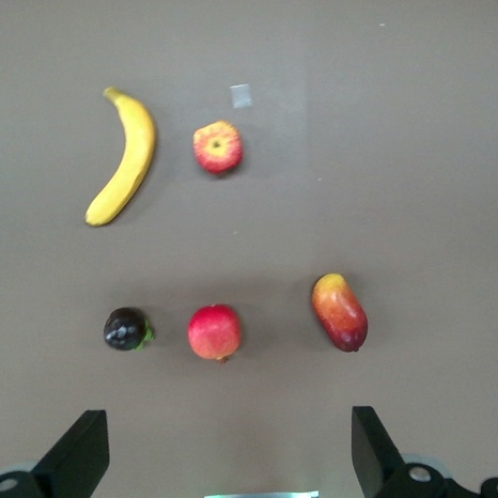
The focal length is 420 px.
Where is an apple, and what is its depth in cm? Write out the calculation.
Position in the image: (218, 150)
Opposite edges: (195, 157), (240, 138)
Apparent size = √((240 - 195)² + (157 - 138)²) = 49 px
Physical size ≈ 6.3 cm
Depth = focal length × physical size / apparent size = 420 × 6.3 / 49 = 54.0 cm
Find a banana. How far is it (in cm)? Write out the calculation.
Position in the image: (121, 187)
Opposite edges: (114, 217), (132, 97)
Apparent size = √((132 - 114)² + (217 - 97)²) = 121 px
Physical size ≈ 16.7 cm
Depth = focal length × physical size / apparent size = 420 × 16.7 / 121 = 58.0 cm
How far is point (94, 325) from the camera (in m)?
0.638
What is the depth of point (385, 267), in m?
0.628
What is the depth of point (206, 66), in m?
0.568
